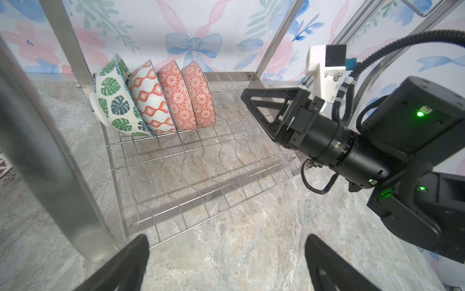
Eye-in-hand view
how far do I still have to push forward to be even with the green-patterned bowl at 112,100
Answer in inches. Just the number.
6.0
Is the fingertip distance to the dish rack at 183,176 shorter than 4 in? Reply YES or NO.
NO.
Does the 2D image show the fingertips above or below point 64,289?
Above.
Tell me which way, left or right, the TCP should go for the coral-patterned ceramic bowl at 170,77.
left
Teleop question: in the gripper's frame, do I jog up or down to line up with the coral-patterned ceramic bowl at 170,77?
up
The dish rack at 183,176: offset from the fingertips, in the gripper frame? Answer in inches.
3.4 to the left / 4.0 down / 8.0 forward
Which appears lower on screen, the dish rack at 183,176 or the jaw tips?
The jaw tips.
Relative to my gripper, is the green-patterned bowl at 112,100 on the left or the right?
left
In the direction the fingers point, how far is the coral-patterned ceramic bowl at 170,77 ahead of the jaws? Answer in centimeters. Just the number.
20.6
